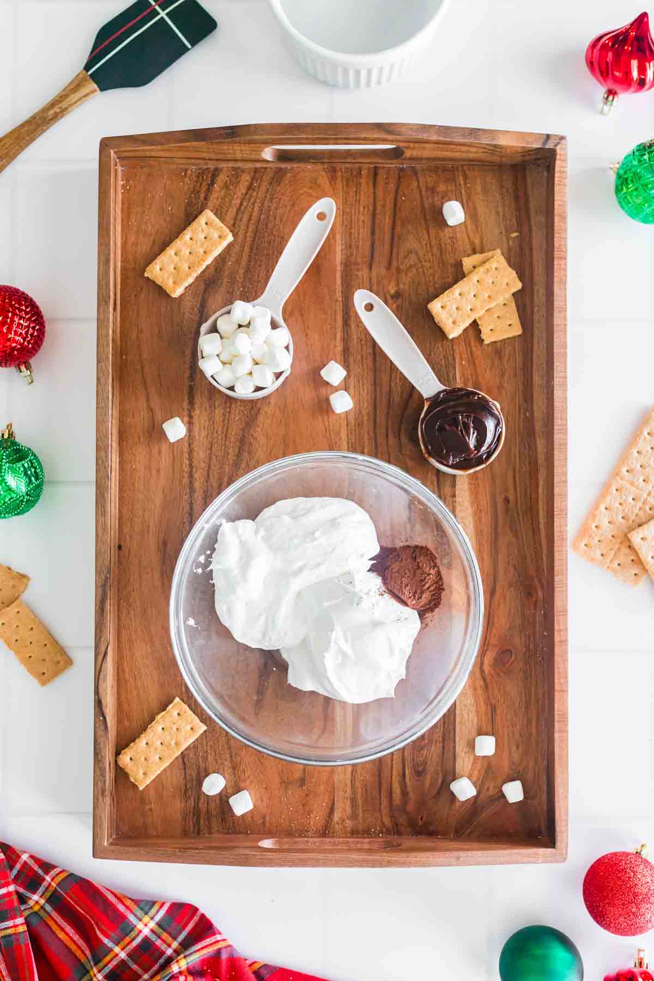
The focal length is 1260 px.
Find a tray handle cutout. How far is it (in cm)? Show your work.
Position in the image: (333, 153)
Edge pixels: (261, 154), (403, 152)
Size in the image = √((403 - 261)² + (154 - 152)²) = 142 px
Physical size ≈ 10.2 cm
Distance = focal length × physical size / size in the image = 1260 × 10.2 / 142 = 90.5 cm
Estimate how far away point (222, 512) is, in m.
0.891
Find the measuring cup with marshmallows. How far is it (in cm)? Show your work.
Position in the image: (274, 301)
Edge pixels: (228, 393), (327, 197)
Size in the image = √((327 - 228)² + (393 - 197)²) = 220 px
Physical size ≈ 15.8 cm
Distance = focal length × physical size / size in the image = 1260 × 15.8 / 220 = 90.5 cm
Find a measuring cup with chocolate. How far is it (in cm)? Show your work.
Position in the image: (446, 409)
Edge pixels: (358, 289), (485, 464)
Size in the image = √((485 - 358)² + (464 - 289)²) = 216 px
Physical size ≈ 15.2 cm
Distance = focal length × physical size / size in the image = 1260 × 15.2 / 216 = 88.7 cm
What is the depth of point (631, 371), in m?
0.974
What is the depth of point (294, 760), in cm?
88.2
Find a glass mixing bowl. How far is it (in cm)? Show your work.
Position in the image: (264, 673)
Edge pixels: (237, 738), (429, 490)
Size in the image = √((429 - 237)² + (738 - 490)²) = 314 px
Physical size ≈ 22.0 cm
Distance = focal length × physical size / size in the image = 1260 × 22.0 / 314 = 88.3 cm
